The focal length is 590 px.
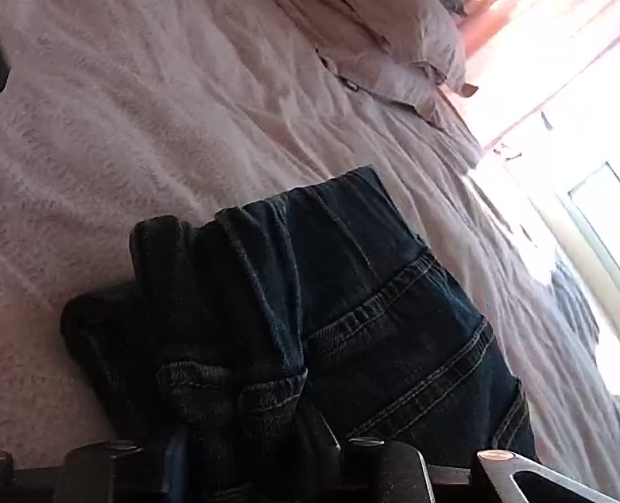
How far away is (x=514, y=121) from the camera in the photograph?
1845mm

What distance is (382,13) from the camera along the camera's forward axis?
0.83 meters

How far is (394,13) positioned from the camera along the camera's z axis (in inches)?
33.08

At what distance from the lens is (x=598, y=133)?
7.887ft

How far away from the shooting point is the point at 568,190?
8.478 feet

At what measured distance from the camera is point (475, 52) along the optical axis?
1.86 meters

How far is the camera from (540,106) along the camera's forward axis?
1802mm
